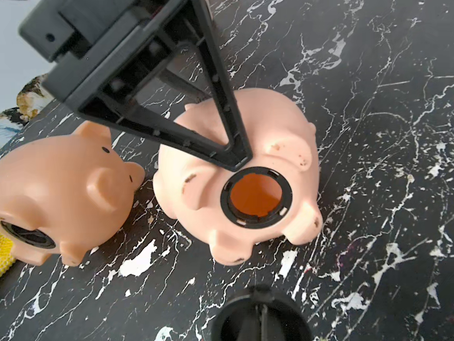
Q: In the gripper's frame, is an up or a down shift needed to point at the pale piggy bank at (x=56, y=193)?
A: Down
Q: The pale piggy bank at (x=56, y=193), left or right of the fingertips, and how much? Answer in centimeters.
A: Left 16.6 cm
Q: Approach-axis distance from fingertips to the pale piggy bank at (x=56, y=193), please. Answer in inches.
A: Approx. 4.5 in
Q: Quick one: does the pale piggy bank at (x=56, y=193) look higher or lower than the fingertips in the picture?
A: Higher
